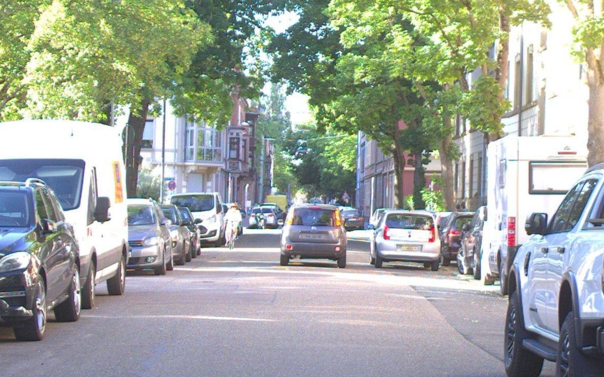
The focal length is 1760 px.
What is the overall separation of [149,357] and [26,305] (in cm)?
204

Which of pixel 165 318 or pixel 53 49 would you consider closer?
pixel 165 318

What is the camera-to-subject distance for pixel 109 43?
38427 mm

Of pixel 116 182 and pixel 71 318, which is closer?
pixel 71 318

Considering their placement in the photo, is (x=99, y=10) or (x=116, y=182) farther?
(x=99, y=10)

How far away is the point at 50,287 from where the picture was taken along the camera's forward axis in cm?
1874

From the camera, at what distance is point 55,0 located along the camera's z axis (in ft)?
141

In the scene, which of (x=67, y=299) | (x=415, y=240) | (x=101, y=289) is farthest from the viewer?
(x=415, y=240)

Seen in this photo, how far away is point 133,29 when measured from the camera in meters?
39.9

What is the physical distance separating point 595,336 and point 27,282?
8.36 metres

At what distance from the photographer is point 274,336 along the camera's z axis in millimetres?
19491

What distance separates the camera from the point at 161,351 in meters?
17.5

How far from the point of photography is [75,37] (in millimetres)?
38082

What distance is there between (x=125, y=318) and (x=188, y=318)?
2.74 ft

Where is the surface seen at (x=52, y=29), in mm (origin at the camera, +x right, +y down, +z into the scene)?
(-6565, -4174, 46533)

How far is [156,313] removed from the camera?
23114mm

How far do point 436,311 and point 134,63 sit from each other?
14961 mm

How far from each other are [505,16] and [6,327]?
25451 millimetres

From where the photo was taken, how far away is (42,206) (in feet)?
65.6

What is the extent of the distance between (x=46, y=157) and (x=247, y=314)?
14.1 ft

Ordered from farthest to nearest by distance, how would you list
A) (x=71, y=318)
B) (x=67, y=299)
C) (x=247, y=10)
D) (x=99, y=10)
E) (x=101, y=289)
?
(x=247, y=10), (x=99, y=10), (x=101, y=289), (x=71, y=318), (x=67, y=299)

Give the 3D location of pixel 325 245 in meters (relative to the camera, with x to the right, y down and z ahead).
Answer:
(0.56, 1.34, 41.79)

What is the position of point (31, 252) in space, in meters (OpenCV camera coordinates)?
(-2.84, 0.67, 18.46)
